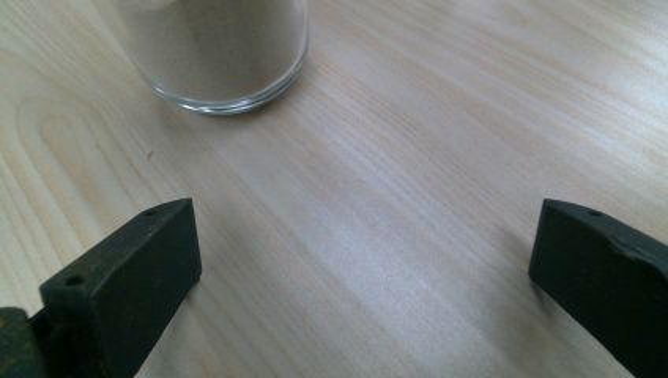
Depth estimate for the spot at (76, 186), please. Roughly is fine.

11 cm or so.

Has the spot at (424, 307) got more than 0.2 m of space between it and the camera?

no

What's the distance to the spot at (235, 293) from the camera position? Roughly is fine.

Roughly 9 cm from the viewpoint.

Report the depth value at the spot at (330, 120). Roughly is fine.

Approximately 12 cm.

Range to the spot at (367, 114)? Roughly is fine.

Depth: 12 cm.

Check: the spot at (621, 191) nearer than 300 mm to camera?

yes

